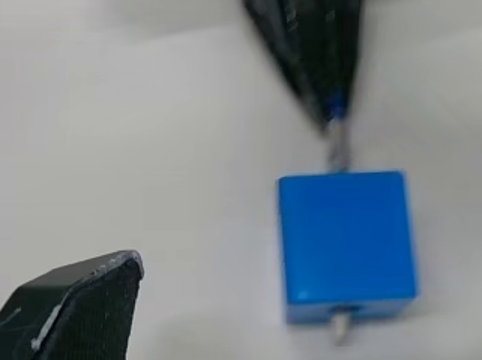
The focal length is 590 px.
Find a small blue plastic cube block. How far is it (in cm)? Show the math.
Pixel: (344, 222)
Opposite edges: (283, 251), (411, 241)
Apparent size = sqrt((411 - 283)^2 + (251 - 241)^2) = 128 px
Actual size ≈ 2.7 cm
Depth = focal length * actual size / apparent size = 590 * 2.7 / 128 = 12.4 cm
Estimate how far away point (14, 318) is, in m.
0.068
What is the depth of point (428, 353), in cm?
13.6
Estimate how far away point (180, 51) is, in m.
0.171
